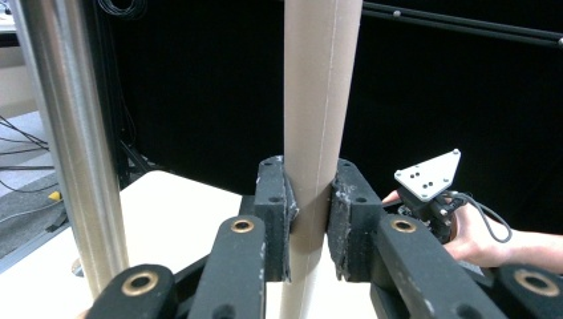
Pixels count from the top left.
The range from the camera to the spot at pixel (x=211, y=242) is 48 cm.
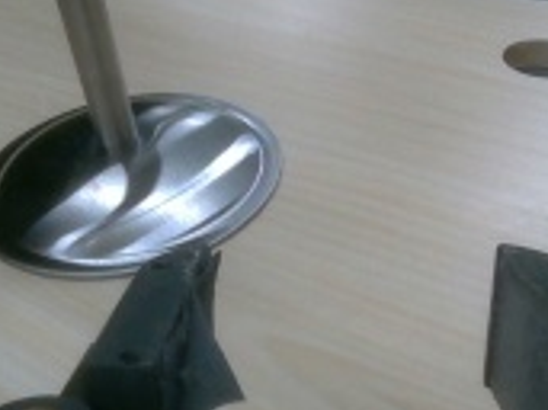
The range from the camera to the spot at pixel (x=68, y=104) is 40 cm.
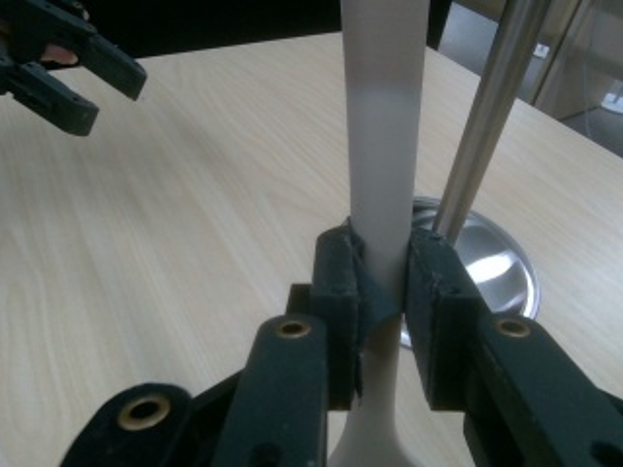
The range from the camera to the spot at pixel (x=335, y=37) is 57 cm.
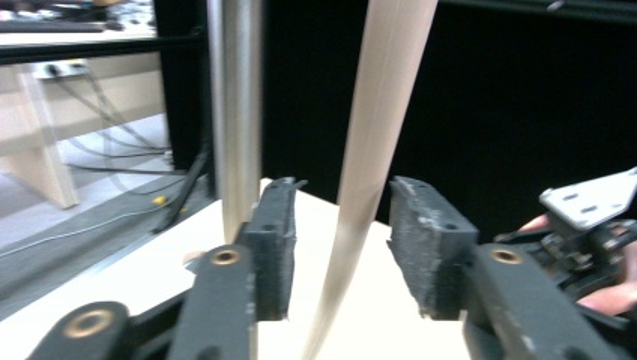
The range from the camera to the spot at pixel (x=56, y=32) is 119 cm.
